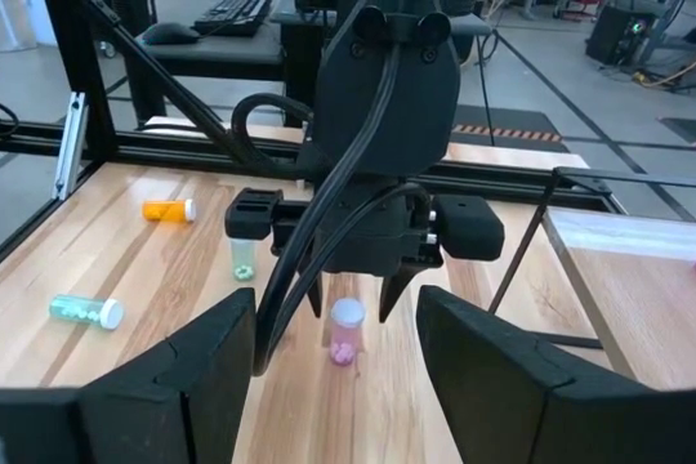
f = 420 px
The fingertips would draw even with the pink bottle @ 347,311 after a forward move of 0.20 metres.
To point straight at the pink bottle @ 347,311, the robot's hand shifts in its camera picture down.
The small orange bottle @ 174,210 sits 0.52 metres from the camera.
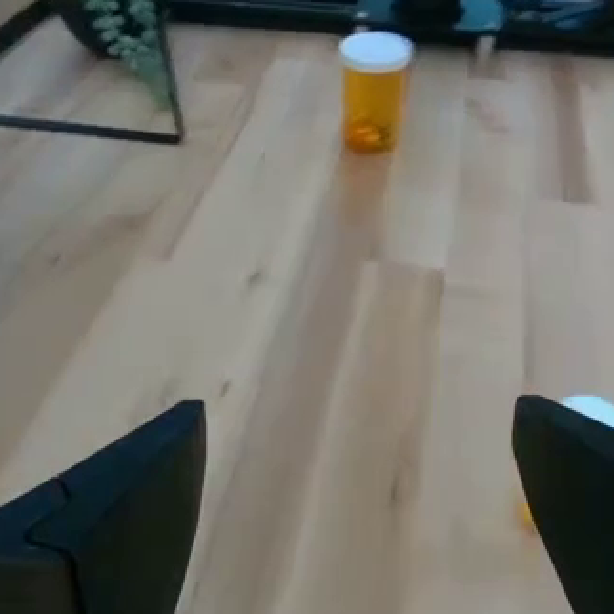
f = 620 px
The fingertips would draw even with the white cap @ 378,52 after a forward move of 0.33 metres.
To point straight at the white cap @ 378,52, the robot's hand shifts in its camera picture up.
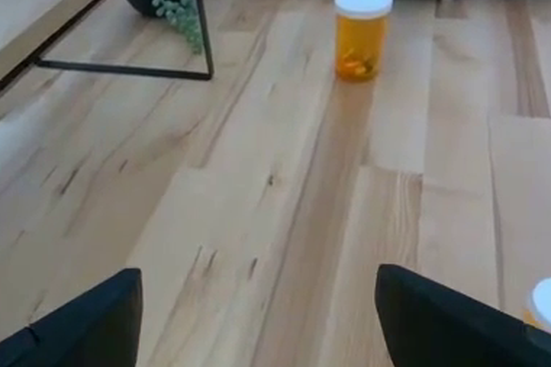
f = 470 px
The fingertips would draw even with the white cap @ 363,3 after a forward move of 0.32 metres.
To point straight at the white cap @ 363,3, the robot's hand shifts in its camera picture up.
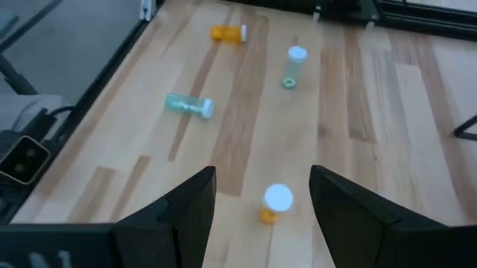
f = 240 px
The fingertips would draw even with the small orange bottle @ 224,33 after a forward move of 0.36 metres.
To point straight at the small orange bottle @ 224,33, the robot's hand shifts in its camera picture up.
